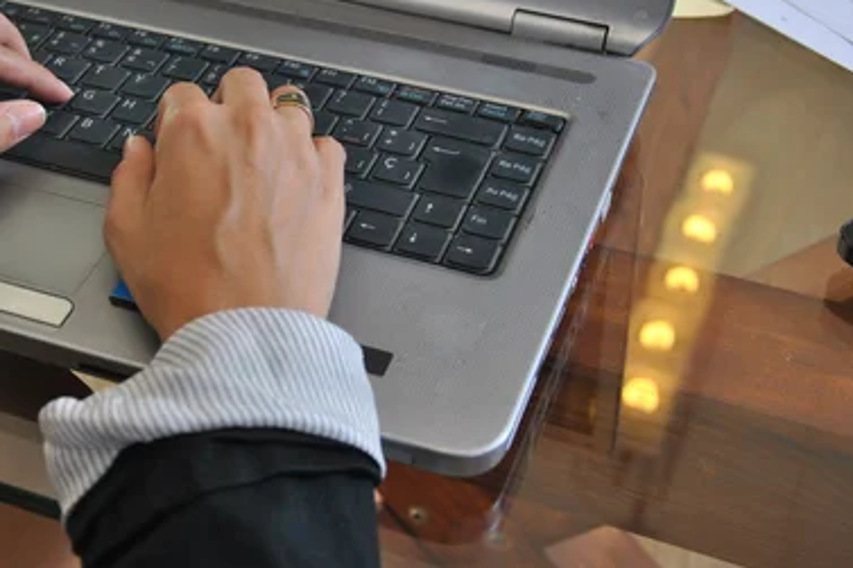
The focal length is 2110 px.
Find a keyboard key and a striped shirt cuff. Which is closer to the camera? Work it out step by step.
Keyboard key: pixel (66, 157), depth ~ 90.3 cm
Striped shirt cuff: pixel (218, 392), depth ~ 75.2 cm
Comparison: 75.2 < 90.3
Closer: striped shirt cuff
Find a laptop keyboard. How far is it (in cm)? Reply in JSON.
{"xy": [381, 125], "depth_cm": 90.7}
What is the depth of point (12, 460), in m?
0.821
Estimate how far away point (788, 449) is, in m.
0.819
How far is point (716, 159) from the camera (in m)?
0.956
